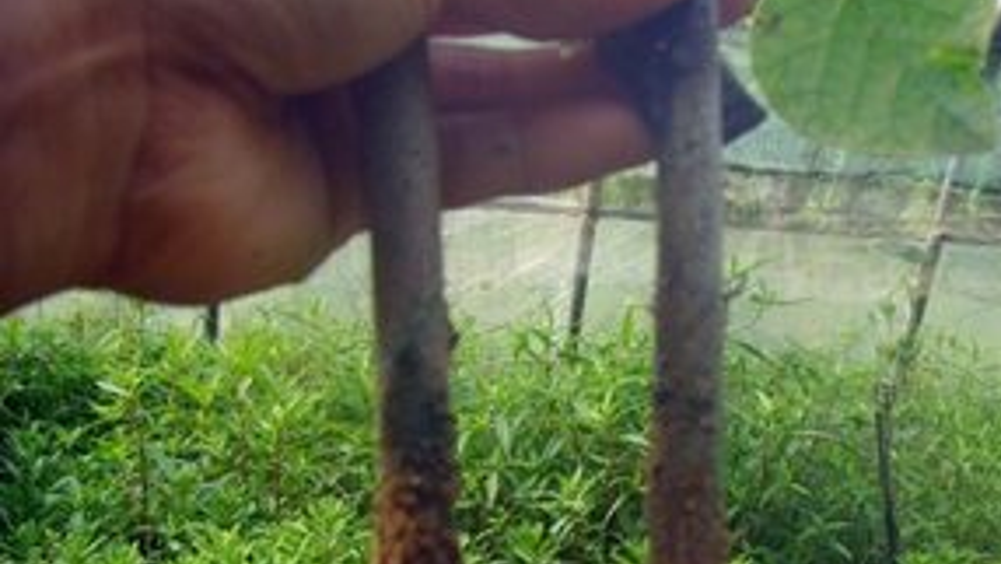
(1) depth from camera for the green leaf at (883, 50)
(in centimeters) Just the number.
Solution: 52.3
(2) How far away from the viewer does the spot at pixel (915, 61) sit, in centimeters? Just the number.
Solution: 52.2
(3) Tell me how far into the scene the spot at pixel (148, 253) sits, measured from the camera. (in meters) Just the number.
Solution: 0.546
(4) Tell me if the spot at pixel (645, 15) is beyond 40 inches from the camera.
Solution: no
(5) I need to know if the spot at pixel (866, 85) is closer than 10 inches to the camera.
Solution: no
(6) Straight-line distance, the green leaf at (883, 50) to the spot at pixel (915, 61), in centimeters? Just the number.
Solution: 0.8
